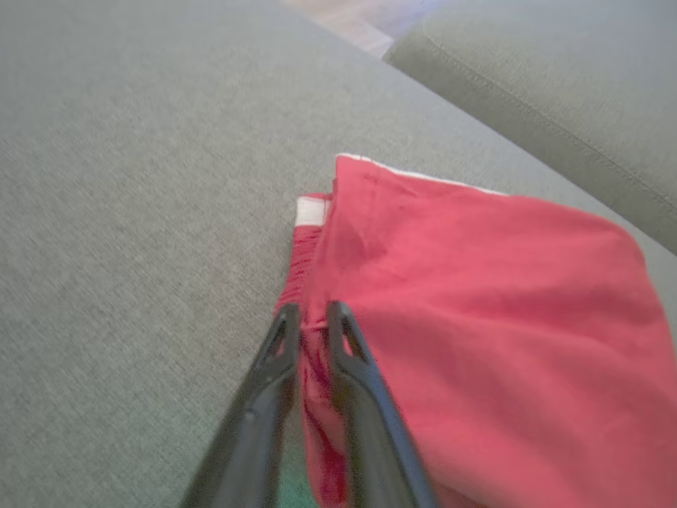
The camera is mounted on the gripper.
Operator: Looking at this photo, what's the depth of the garment at column 490, row 297? Answer in cm.
Robot: Roughly 13.6 centimetres.
Operator: Based on this photo, what's the distance between the garment at column 490, row 297 and the spot at pixel column 467, row 95? Answer in cm.
Robot: Roughly 39.6 centimetres.
Operator: Estimate the camera's range to the spot at pixel column 556, row 269. Answer in cm.
Robot: Roughly 14.6 centimetres.
Operator: Find the depth of the spot at pixel column 59, row 382. Answer in cm.
Robot: Roughly 12.9 centimetres.
Operator: How far off is the spot at pixel column 218, row 171 from whoever took this picture? Answer in cm.
Robot: Roughly 20.2 centimetres.
Operator: What's the depth of the spot at pixel column 467, row 95 in this frame? Answer in cm.
Robot: Roughly 45.6 centimetres.
Operator: What's nearer the camera in this picture, the spot at pixel column 545, row 342 or the spot at pixel column 361, row 116?
Robot: The spot at pixel column 545, row 342.
Operator: How far from the spot at pixel column 59, row 382 is the spot at pixel column 556, row 269? Answer in cm.
Robot: Roughly 20.9 centimetres.
